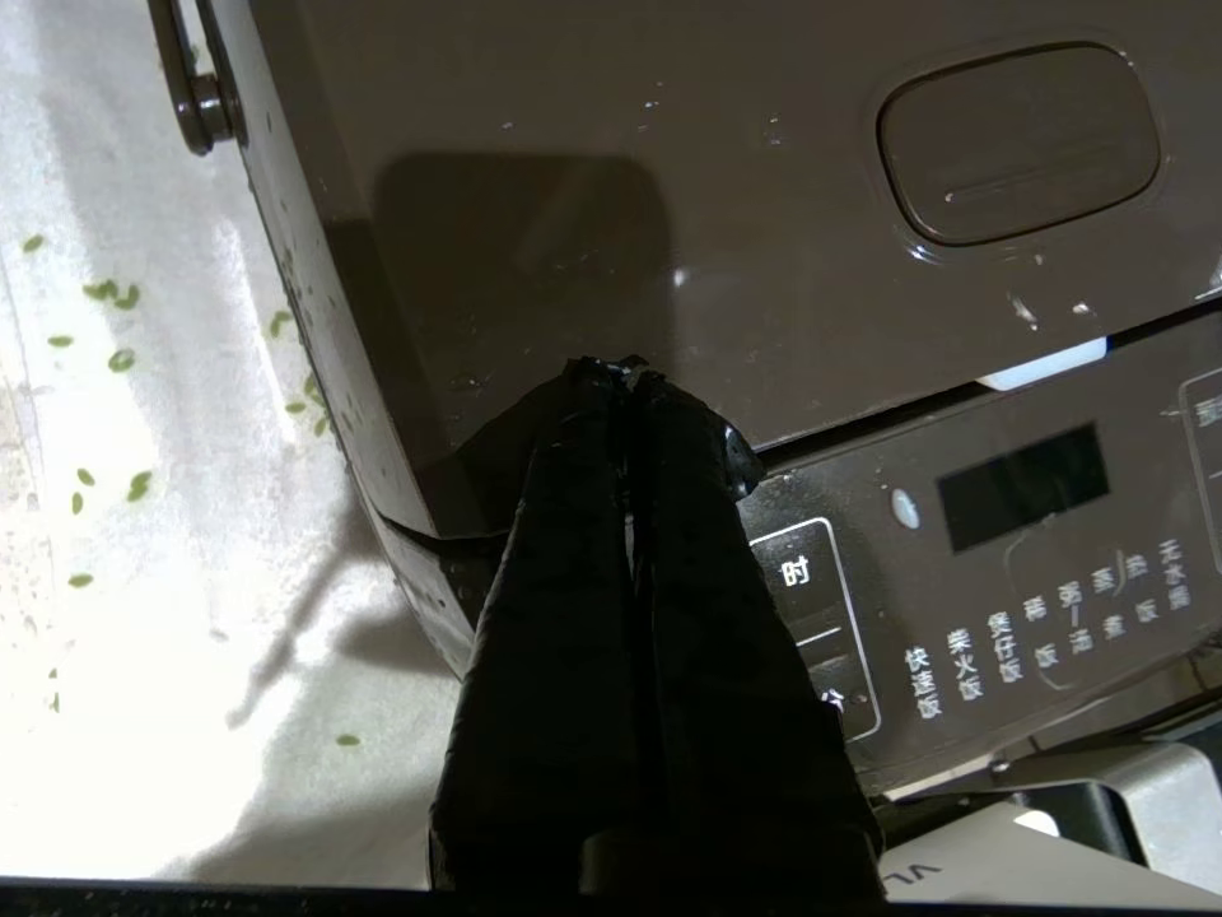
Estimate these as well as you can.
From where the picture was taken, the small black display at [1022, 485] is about 15.5 cm away.
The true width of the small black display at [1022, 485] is 1.5 cm.
